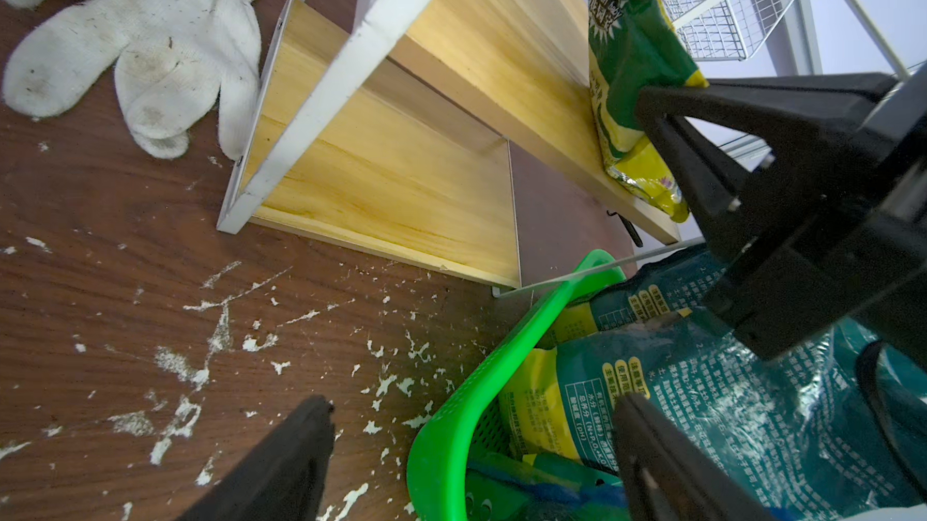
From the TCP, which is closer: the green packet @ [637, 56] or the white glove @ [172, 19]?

green packet

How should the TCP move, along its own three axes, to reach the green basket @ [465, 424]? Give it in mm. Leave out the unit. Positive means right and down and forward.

[-2, +117, +75]

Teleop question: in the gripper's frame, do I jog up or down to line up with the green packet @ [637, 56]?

up

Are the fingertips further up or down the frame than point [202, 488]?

up

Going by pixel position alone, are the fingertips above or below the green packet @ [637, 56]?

below

